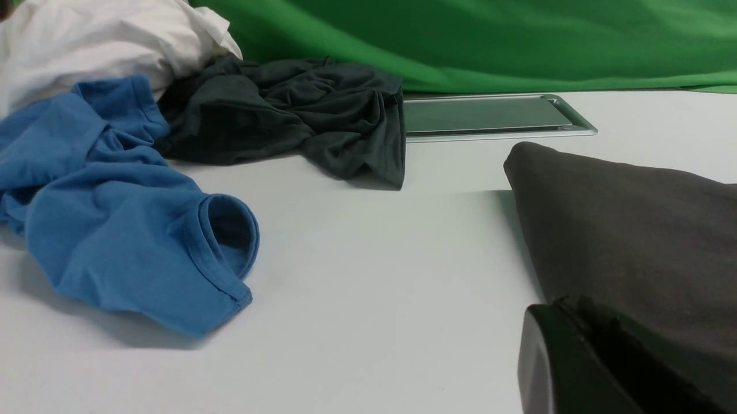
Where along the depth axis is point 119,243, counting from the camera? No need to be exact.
That's 0.31 metres.
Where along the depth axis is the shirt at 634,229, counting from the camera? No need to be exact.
That's 0.35 metres.
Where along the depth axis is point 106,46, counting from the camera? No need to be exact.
That's 0.46 metres.
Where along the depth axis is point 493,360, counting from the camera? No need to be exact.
That's 0.30 metres.
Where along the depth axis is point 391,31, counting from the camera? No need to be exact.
That's 0.62 metres.
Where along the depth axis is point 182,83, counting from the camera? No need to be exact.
That's 0.53 metres.
